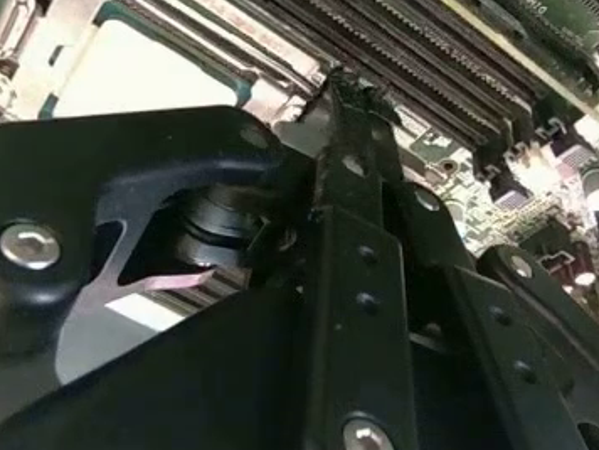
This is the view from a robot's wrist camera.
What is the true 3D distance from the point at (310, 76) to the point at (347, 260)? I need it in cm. approx. 8.7 cm
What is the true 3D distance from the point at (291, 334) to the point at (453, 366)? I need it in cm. approx. 2.3 cm
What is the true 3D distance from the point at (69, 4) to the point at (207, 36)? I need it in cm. approx. 3.4 cm
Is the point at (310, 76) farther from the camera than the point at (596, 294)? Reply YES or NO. NO
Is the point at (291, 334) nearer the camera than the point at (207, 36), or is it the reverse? the point at (291, 334)
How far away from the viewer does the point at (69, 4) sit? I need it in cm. approx. 15.5 cm
